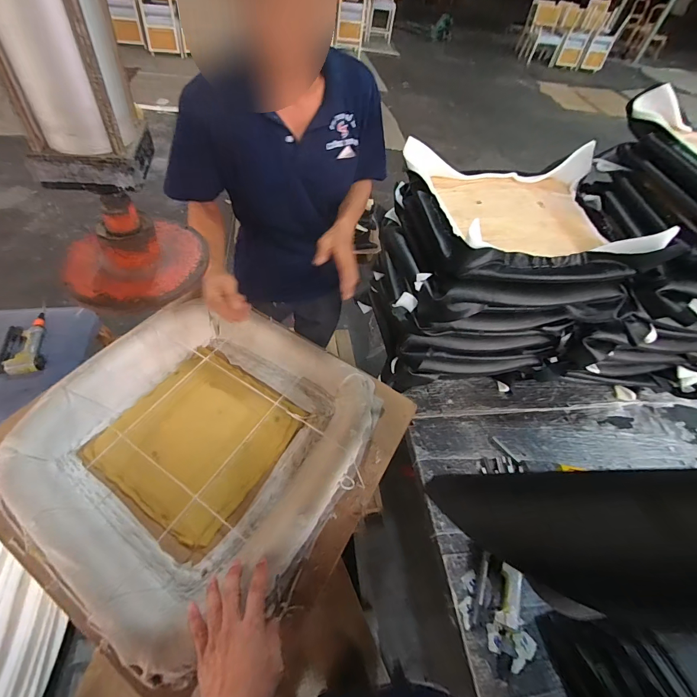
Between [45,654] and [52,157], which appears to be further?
[45,654]

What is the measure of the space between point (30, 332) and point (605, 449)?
187.4 centimetres

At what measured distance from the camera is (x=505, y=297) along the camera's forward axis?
2.841 ft

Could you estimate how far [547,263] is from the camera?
81.3 cm

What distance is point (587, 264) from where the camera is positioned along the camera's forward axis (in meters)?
0.82

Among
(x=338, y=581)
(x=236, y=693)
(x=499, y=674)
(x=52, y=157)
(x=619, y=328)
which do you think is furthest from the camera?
(x=338, y=581)

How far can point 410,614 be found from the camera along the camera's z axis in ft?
4.78

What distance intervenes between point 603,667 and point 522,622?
0.674 feet

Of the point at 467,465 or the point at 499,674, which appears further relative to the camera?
the point at 467,465

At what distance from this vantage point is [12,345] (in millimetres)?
1119

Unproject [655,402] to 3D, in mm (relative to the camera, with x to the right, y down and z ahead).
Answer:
(1023, 169, 1285)

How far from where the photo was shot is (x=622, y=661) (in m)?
0.67

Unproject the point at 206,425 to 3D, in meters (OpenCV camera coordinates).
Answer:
(-0.278, 0.145, 0.699)

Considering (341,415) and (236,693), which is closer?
(236,693)

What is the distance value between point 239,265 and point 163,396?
1.535 ft

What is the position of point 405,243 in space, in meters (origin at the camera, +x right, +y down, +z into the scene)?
(0.171, -0.328, 1.094)

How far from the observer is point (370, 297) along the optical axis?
138.6cm

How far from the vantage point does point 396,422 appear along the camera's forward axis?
801 mm

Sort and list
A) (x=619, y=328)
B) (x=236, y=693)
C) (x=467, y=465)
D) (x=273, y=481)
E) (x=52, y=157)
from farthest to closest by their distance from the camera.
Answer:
(x=467, y=465) > (x=619, y=328) > (x=273, y=481) > (x=236, y=693) > (x=52, y=157)

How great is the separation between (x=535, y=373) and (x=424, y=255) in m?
0.55

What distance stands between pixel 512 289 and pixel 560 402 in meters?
0.61

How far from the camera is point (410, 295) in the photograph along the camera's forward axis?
0.96m

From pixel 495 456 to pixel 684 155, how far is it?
864mm
